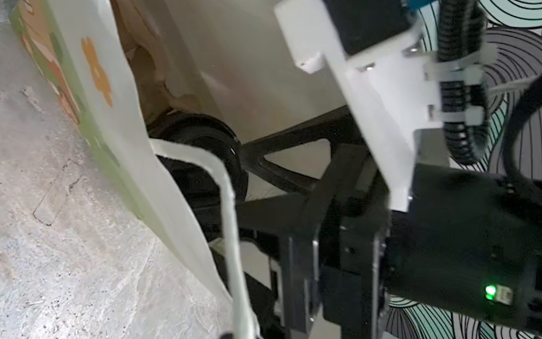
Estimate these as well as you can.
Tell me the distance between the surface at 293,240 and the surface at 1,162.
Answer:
27.0 centimetres
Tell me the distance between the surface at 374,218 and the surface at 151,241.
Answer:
32.0 centimetres
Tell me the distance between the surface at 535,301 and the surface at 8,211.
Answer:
33.5 centimetres
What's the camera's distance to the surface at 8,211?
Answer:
31.3 centimetres
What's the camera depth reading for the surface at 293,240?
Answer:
15.2 centimetres
